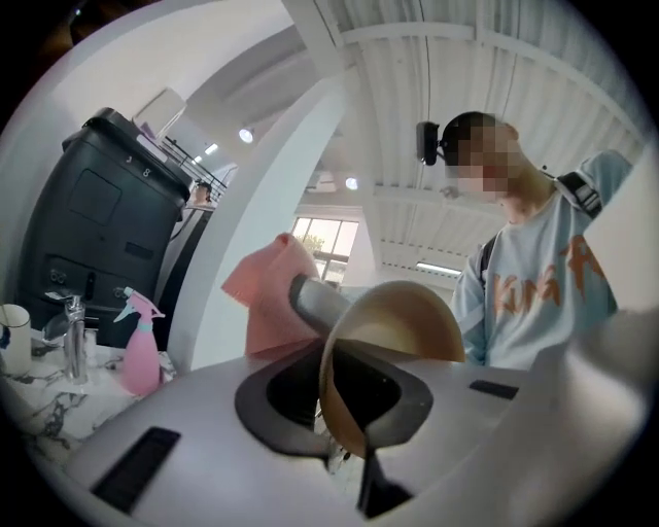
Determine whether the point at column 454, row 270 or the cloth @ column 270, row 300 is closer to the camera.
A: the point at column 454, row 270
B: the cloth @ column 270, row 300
B: the cloth @ column 270, row 300

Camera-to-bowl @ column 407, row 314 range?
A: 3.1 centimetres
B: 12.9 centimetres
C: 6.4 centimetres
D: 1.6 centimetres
B: 12.9 centimetres

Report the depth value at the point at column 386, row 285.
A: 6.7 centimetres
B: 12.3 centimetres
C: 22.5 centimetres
B: 12.3 centimetres

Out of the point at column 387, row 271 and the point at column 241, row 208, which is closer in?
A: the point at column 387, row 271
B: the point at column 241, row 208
B: the point at column 241, row 208

